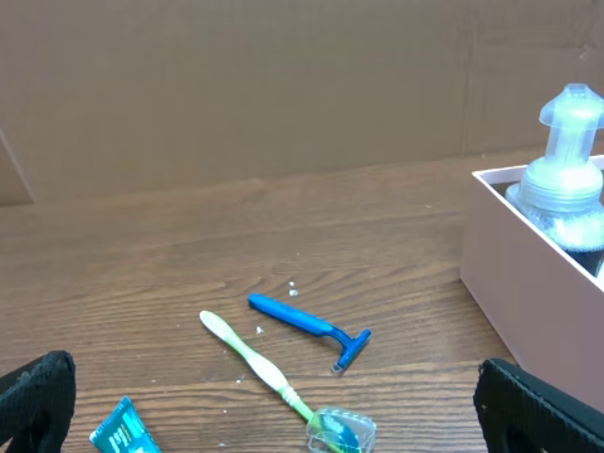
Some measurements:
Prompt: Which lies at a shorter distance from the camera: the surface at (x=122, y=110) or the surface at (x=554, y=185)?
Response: the surface at (x=554, y=185)

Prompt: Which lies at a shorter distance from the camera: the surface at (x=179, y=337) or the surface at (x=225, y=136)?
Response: the surface at (x=179, y=337)

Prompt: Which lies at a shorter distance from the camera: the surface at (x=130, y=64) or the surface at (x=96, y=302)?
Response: the surface at (x=96, y=302)

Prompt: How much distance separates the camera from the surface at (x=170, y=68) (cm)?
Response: about 53.4 centimetres

